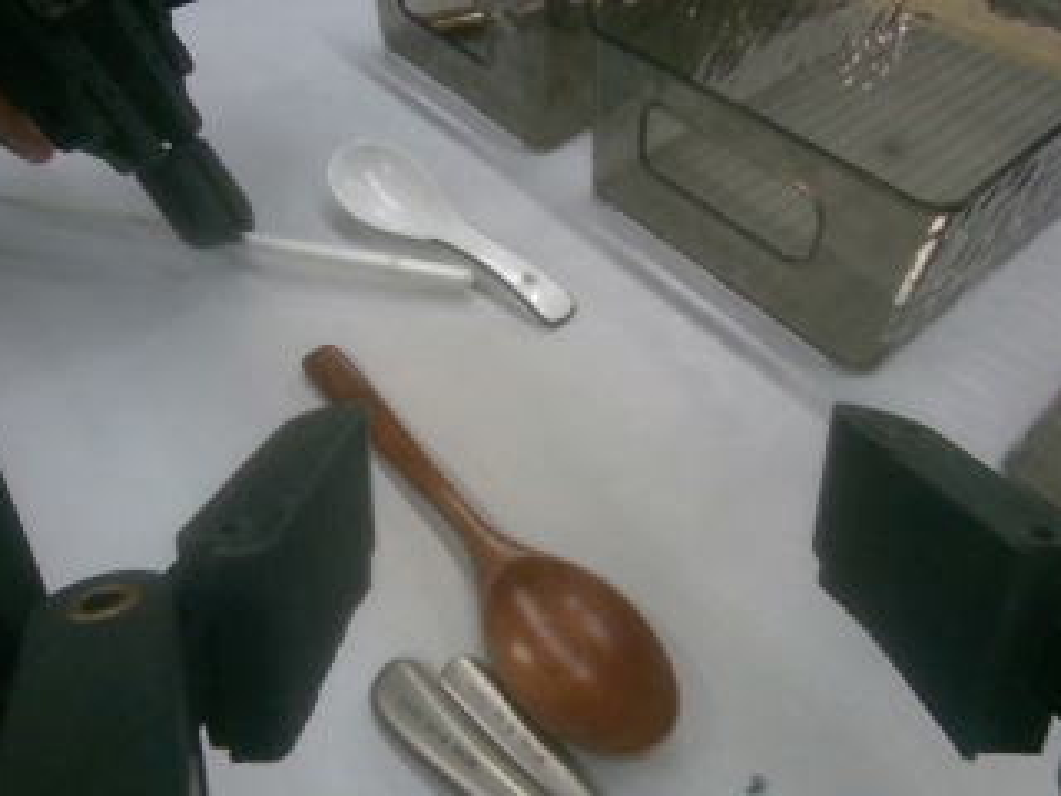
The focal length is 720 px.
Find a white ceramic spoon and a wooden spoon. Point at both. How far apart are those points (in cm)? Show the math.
White ceramic spoon: at (382, 180), depth: about 32.0 cm
Wooden spoon: at (575, 655), depth: about 18.3 cm
Gap across the image: about 17.9 cm
Depth gap = 32.0 - 18.3 = 13.7 cm
Total distance = sqrt(gap across the image^2 + depth gap^2) = sqrt(17.9^2 + 13.7^2) = 22.5 cm
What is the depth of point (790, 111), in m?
0.360
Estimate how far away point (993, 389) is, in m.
0.257
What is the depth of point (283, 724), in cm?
7.1
